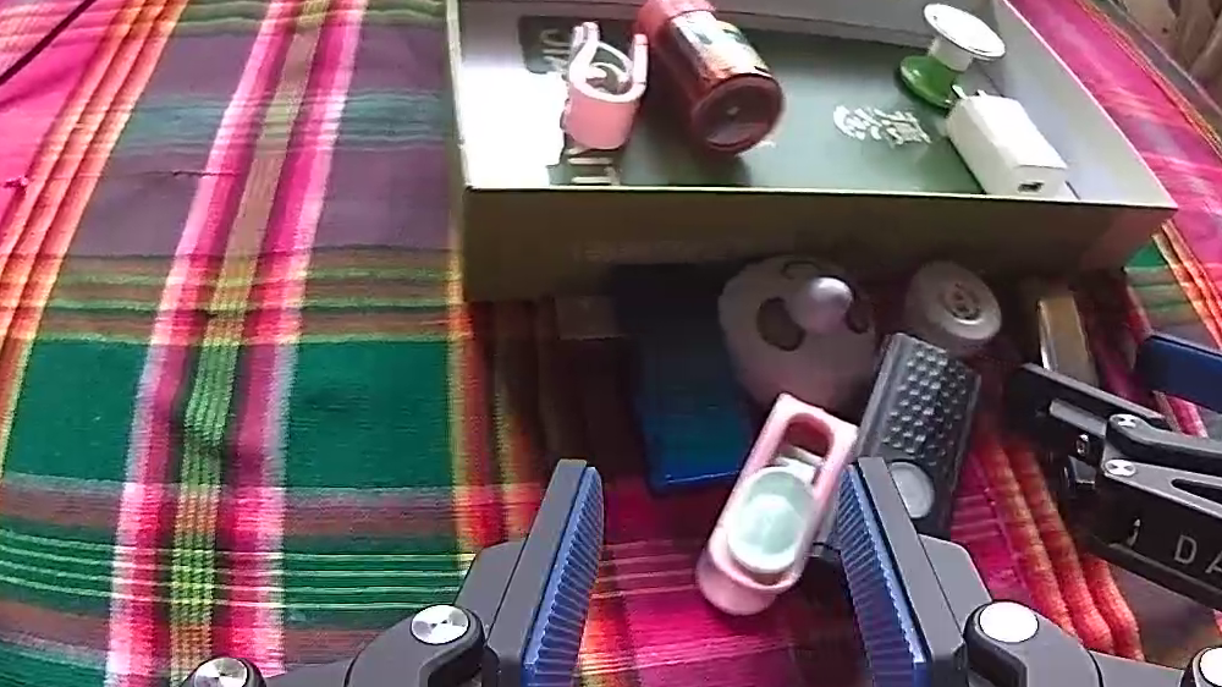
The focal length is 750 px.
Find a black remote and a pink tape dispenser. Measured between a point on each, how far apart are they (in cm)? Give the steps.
Black remote: pixel (915, 423), depth ≈ 16.0 cm
Pink tape dispenser: pixel (753, 561), depth ≈ 13.2 cm
Difference in the image plane ≈ 4.2 cm
Depth difference = 16.0 − 13.2 = 2.8 cm
Distance = √(difference in the image plane² + depth difference²) = √(4.2² + 2.8²) = 5.0 cm
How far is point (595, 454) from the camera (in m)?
0.16
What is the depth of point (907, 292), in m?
0.20
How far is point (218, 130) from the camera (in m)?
0.19
